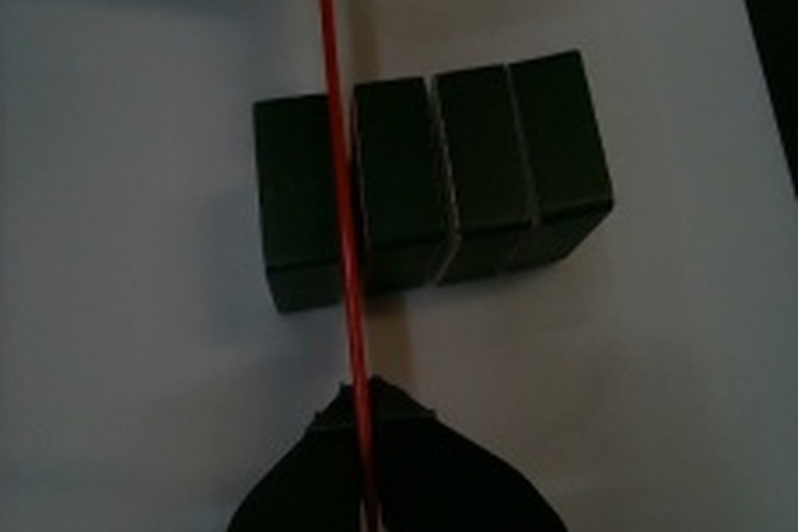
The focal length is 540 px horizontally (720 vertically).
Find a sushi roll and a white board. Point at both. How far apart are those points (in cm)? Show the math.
Sushi roll: pixel (481, 176), depth ≈ 14.0 cm
White board: pixel (113, 393), depth ≈ 16.6 cm
Difference across the image ≈ 11.6 cm
Depth difference = 16.6 - 14.0 = 2.6 cm
Distance = sqrt(difference across the image^2 + depth difference^2) = sqrt(11.6^2 + 2.6^2) = 11.9 cm
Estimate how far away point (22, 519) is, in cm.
15.9
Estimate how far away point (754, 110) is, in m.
0.18
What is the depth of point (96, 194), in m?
0.18
